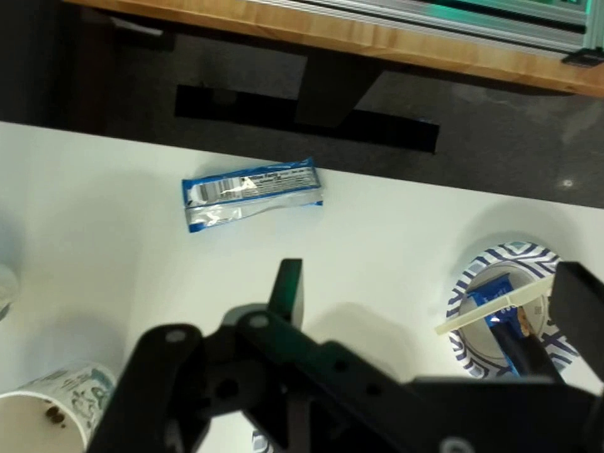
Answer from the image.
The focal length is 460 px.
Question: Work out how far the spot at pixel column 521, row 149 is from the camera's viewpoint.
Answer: 46.4 inches or so.

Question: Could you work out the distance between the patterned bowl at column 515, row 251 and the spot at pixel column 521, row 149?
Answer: The distance is about 33.8 inches.

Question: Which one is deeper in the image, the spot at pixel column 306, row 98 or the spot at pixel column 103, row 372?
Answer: The spot at pixel column 306, row 98.

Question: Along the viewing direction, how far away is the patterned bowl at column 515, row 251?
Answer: Estimated at 17.3 inches.

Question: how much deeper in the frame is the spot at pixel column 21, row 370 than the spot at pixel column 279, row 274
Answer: Approximately 11.8 inches.

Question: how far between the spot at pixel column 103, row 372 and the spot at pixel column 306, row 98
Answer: approx 20.9 inches

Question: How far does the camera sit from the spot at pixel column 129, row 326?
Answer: The spot at pixel column 129, row 326 sits about 17.7 inches away.

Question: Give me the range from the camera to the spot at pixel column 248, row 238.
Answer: Approximately 17.9 inches.

